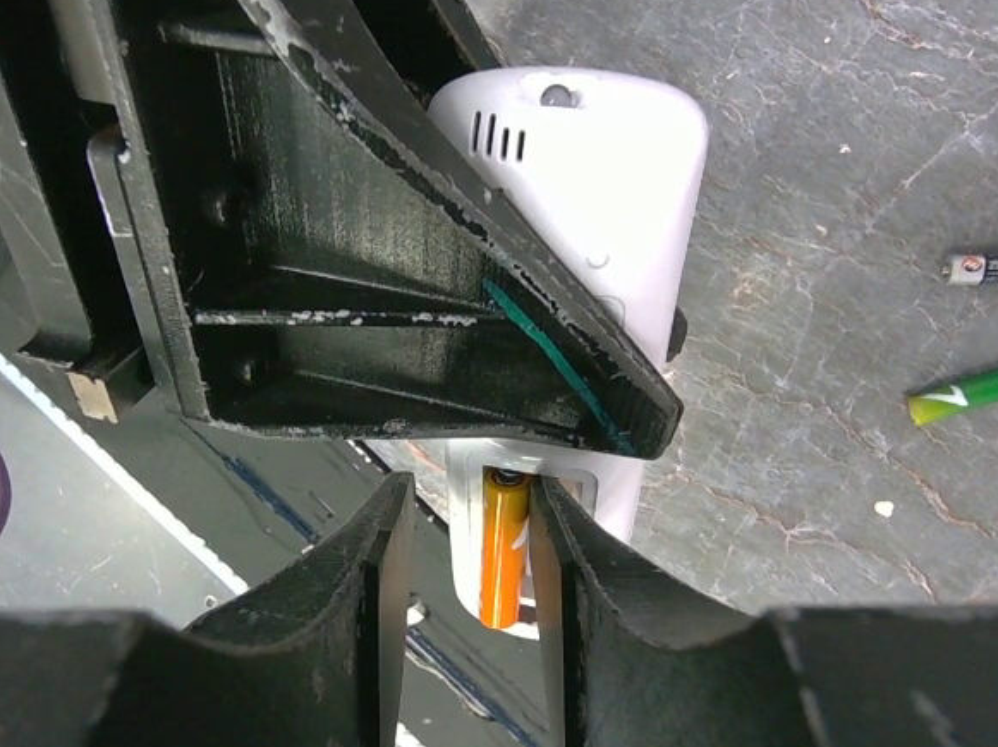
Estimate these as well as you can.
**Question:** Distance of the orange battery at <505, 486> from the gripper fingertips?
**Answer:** 0.009 meters.

